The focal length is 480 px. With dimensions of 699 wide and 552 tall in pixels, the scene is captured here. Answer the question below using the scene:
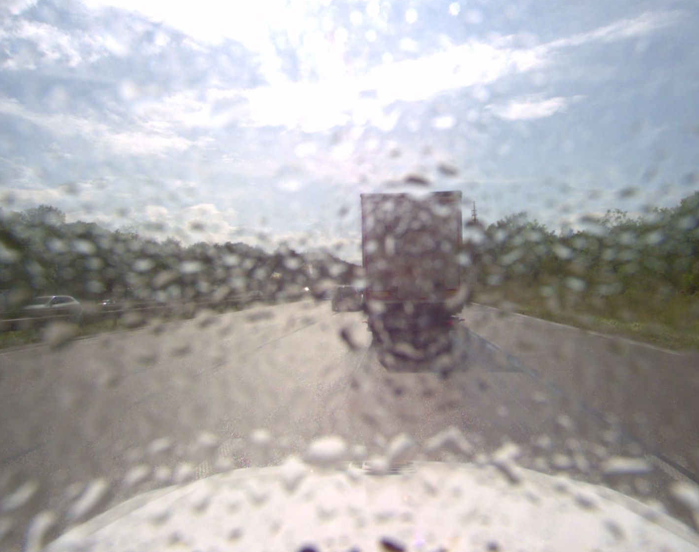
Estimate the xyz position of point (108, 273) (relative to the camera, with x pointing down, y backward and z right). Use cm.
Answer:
(-37, -7342, -3598)

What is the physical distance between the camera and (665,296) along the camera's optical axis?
22.9m

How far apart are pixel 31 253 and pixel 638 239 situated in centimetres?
5574

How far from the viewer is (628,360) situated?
8657 millimetres

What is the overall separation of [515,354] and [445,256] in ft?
10.2

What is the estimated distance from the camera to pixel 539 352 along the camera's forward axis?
10109 millimetres

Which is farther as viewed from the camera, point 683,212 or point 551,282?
point 551,282

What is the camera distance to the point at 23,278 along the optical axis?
51362 millimetres

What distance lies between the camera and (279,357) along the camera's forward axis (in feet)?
33.5

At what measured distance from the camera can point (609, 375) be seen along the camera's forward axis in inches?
292

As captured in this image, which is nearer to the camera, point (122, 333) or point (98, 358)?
point (98, 358)

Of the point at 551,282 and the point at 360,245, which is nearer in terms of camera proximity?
the point at 360,245

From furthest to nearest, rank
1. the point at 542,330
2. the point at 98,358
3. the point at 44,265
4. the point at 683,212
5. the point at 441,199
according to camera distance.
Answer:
1. the point at 44,265
2. the point at 683,212
3. the point at 542,330
4. the point at 441,199
5. the point at 98,358

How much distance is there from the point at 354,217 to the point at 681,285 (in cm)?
1952

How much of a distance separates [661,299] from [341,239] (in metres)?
18.7

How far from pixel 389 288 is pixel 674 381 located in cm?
665

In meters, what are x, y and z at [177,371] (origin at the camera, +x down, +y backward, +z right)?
(1.66, -8.60, -3.01)

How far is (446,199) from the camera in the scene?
11919 millimetres

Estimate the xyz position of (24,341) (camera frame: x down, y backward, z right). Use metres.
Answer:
(1.79, -13.66, -8.95)

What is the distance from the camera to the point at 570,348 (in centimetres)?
1062

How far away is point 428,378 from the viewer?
25.1ft

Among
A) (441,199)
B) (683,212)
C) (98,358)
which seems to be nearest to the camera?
(98,358)

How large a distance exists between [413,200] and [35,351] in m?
9.84
